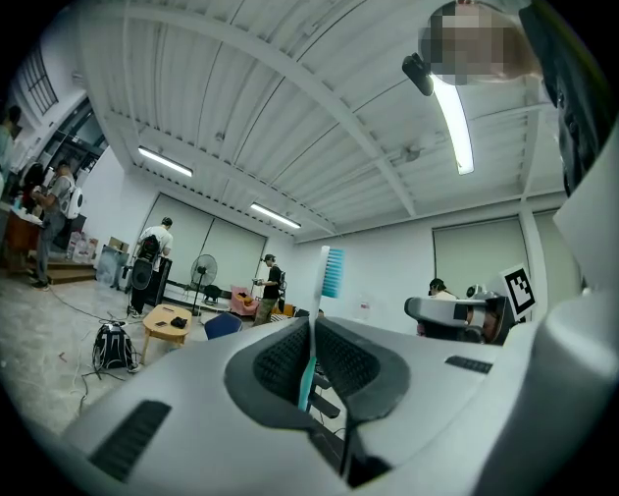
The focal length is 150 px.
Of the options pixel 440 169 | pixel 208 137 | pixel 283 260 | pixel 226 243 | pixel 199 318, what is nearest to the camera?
pixel 440 169

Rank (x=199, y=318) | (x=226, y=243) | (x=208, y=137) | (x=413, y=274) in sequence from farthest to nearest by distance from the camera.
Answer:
(x=226, y=243) → (x=199, y=318) → (x=413, y=274) → (x=208, y=137)

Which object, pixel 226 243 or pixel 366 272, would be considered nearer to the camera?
pixel 366 272

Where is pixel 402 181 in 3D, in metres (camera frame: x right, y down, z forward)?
(1.403, -1.009, 1.907)

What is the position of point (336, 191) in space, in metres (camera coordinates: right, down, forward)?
(0.490, -1.020, 2.529)

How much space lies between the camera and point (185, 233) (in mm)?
3394

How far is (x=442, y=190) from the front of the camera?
176.4 cm

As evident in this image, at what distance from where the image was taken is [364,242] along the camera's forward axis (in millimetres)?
3270

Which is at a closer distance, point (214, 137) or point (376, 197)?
point (214, 137)

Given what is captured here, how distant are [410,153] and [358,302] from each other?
7.886 ft

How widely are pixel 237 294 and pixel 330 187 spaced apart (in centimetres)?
345.8

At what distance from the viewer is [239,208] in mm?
4006

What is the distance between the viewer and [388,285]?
2536mm

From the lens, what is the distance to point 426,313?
150 mm

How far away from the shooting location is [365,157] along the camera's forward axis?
172.6cm

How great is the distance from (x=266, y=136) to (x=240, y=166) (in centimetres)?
91.5

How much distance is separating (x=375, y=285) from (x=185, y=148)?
430.7cm

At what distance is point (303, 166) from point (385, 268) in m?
2.366

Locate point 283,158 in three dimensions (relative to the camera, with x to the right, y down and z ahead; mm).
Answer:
(-405, -1357, 2036)

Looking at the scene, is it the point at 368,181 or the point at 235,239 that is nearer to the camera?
the point at 368,181

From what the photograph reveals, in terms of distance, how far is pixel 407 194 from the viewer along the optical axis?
2.019m

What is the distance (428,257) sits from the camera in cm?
217.9

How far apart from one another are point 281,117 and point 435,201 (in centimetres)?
270.8
